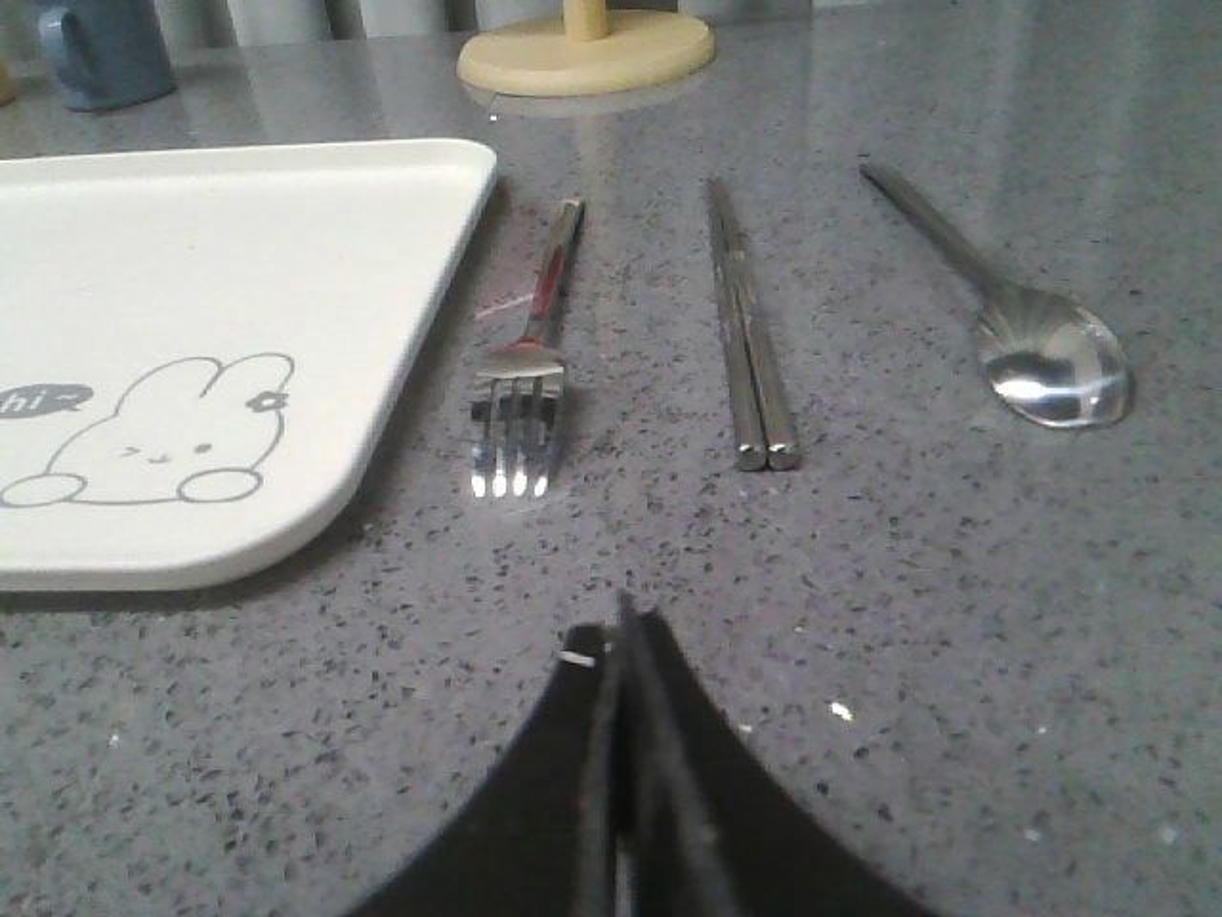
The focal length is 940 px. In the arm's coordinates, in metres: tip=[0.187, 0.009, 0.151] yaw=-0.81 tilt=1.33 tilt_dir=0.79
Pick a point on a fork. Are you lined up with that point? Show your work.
Fork: at (520, 377)
Spot straight below the gripper: (663, 901)
Gap right in the image: about -0.030 m
Gap up in the image: about 0.134 m
Image right, in the arm's axes = (cos(yaw), sin(yaw)) = (cos(-0.81), sin(-0.81)) = (0.689, -0.724)
Image up, in the arm's axes = (-sin(yaw), cos(yaw)) = (0.724, 0.689)
Move = gap right * image right + gap up * image up = -0.030 * (0.689, -0.724) + 0.134 * (0.724, 0.689) = (0.076, 0.114) m
New position = tip + move = (0.187, 0.009) + (0.076, 0.114) = (0.263, 0.123) m
Distance to move = sqrt(0.076^2 + 0.114^2) = 0.137 m
Lined up (within 0.02 m)? 0.137 >= 0.02, so no
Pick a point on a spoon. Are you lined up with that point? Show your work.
Spoon: at (1054, 362)
Spot straight below the gripper: (663, 901)
Gap right in the image: about 0.108 m
Gap up in the image: about 0.134 m
Image right, in the arm's axes = (cos(yaw), sin(yaw)) = (cos(-0.81), sin(-0.81)) = (0.689, -0.724)
Image up, in the arm's axes = (-sin(yaw), cos(yaw)) = (0.724, 0.689)
Move = gap right * image right + gap up * image up = 0.108 * (0.689, -0.724) + 0.134 * (0.724, 0.689) = (0.171, 0.014) m
New position = tip + move = (0.187, 0.009) + (0.171, 0.014) = (0.358, 0.023) m
Distance to move = sqrt(0.171^2 + 0.014^2) = 0.172 m
Lined up (within 0.02 m)? 0.172 >= 0.02, so no
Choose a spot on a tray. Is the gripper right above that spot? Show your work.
Tray: at (218, 314)
Spot straight below the gripper: (663, 901)
Gap right in the image: about -0.136 m
Gap up in the image: about 0.201 m
Image right, in the arm's axes = (cos(yaw), sin(yaw)) = (cos(-0.81), sin(-0.81)) = (0.689, -0.724)
Image up, in the arm's axes = (-sin(yaw), cos(yaw)) = (0.724, 0.689)
Move = gap right * image right + gap up * image up = -0.136 * (0.689, -0.724) + 0.201 * (0.724, 0.689) = (0.052, 0.237) m
New position = tip + move = (0.187, 0.009) + (0.052, 0.237) = (0.239, 0.246) m
Distance to move = sqrt(0.052^2 + 0.237^2) = 0.243 m
Lined up (within 0.02 m)? 0.243 >= 0.02, so no
